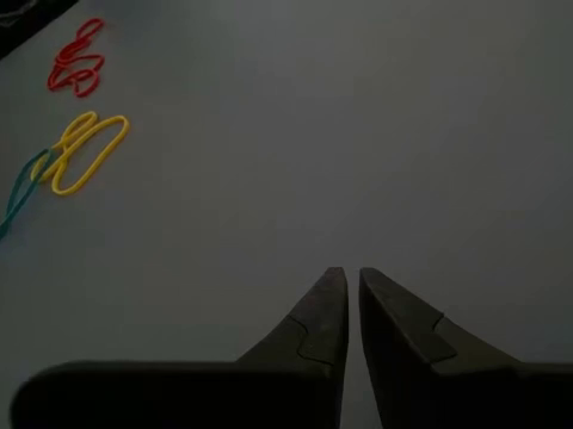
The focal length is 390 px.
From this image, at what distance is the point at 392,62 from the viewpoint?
0.642ft

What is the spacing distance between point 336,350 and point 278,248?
0.334ft

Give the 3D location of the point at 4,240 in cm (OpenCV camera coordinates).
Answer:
(-18.3, 1.7, 26.6)

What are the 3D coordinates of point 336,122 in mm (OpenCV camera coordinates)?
(25, -45, 190)

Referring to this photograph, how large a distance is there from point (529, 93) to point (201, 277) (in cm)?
15.8

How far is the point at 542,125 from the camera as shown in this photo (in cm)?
14.0

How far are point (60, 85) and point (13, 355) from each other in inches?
10.49

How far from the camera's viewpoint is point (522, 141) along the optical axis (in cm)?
14.0

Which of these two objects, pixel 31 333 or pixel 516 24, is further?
pixel 31 333

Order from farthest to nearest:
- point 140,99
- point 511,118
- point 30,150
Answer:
point 30,150 → point 140,99 → point 511,118

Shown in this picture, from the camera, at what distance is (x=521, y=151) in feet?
0.453

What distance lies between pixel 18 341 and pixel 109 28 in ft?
1.062

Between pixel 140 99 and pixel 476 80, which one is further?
pixel 140 99

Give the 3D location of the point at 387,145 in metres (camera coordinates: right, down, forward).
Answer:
(0.044, -0.030, 0.168)

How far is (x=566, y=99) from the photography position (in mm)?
141

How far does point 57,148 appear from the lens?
0.299 m

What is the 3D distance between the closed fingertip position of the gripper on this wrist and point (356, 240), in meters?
0.043

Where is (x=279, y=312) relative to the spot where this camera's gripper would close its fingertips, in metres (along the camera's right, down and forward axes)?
(-0.022, 0.018, 0.040)

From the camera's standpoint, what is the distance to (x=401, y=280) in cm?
13.3

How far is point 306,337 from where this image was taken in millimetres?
66

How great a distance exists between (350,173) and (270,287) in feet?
0.195

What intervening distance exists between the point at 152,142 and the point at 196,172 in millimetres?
56

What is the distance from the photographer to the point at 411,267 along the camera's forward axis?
134mm

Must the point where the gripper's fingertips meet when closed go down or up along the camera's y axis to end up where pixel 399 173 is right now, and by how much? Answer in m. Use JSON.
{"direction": "up", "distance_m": 0.036}

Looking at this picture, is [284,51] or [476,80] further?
[284,51]

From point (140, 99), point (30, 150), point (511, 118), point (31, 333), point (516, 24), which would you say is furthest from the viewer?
point (30, 150)

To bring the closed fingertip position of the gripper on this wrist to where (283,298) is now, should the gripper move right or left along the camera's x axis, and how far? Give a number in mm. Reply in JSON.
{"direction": "left", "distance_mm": 20}
